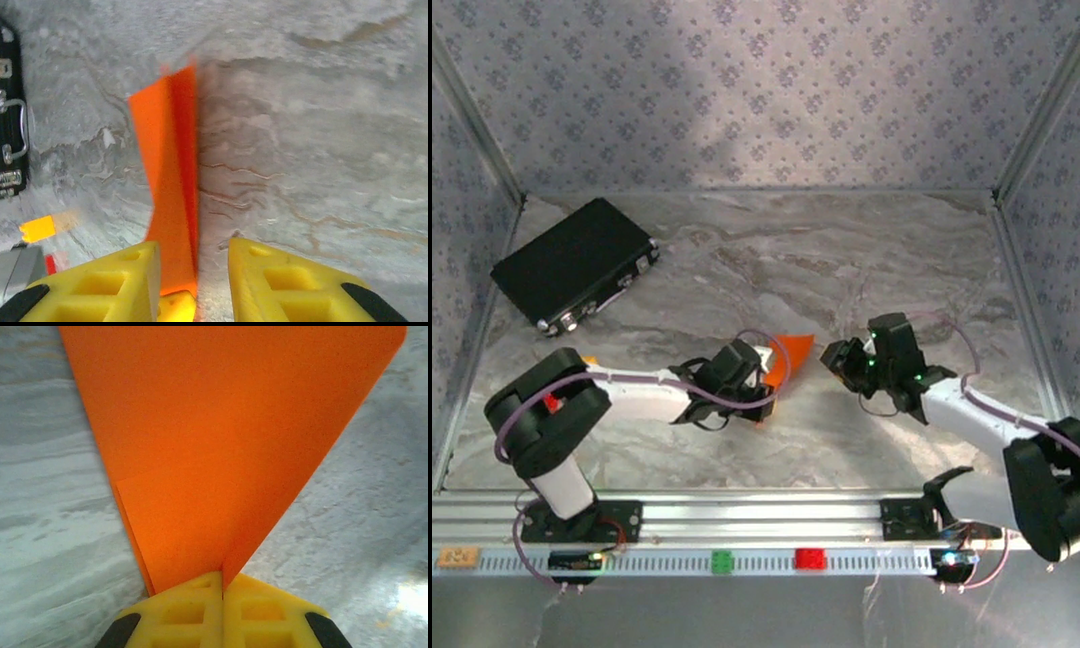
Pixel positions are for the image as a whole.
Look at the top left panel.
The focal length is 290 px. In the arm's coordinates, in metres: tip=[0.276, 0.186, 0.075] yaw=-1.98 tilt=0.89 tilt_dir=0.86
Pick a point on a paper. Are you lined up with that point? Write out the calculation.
Paper: at (168, 166)
Where the gripper would land if lowered straight down: (296, 202)
Gap right in the picture ≈ -0.087 m
Gap up in the picture ≈ 0.002 m
Picture right, in the arm's axes = (cos(yaw), sin(yaw)) = (cos(-1.98), sin(-1.98)) = (-0.398, -0.917)
Picture up, in the arm's axes = (-sin(yaw), cos(yaw)) = (0.917, -0.398)
Move = gap right × picture right + gap up × picture up = -0.087 × (-0.398, -0.917) + 0.002 × (0.917, -0.398) = (0.036, 0.079) m
New position = tip + move = (0.276, 0.186) + (0.036, 0.079) = (0.312, 0.265) m
Distance to move = √(0.036² + 0.079²) = 0.087 m
Lined up (within 0.02 m)? 0.087 ≥ 0.02, so no
